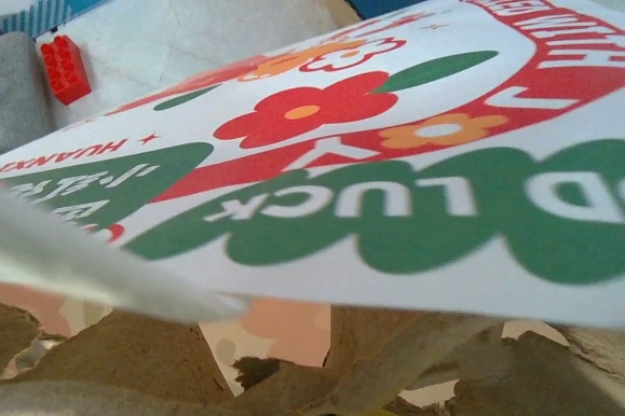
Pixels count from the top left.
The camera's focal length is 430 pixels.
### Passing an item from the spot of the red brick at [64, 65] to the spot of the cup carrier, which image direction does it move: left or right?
right

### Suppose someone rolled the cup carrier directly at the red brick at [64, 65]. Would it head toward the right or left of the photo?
left

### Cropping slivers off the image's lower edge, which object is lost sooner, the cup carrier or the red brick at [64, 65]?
the cup carrier

